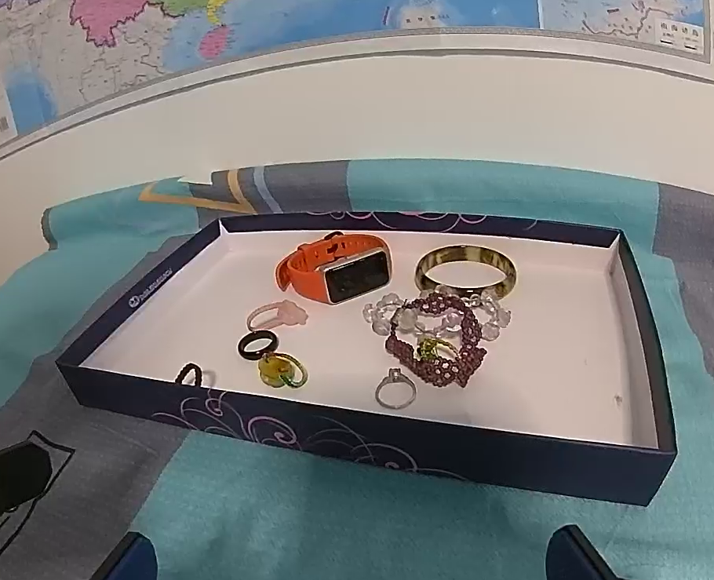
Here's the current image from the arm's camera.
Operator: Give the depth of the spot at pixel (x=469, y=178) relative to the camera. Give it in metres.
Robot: 0.374 metres
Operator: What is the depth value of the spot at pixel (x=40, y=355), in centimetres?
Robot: 30.1 centimetres
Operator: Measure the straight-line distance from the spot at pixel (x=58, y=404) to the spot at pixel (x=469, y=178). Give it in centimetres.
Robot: 33.6 centimetres
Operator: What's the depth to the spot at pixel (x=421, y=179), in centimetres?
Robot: 38.7 centimetres
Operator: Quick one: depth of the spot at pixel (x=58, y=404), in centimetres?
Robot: 24.7 centimetres
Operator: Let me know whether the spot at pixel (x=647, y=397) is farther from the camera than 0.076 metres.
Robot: yes
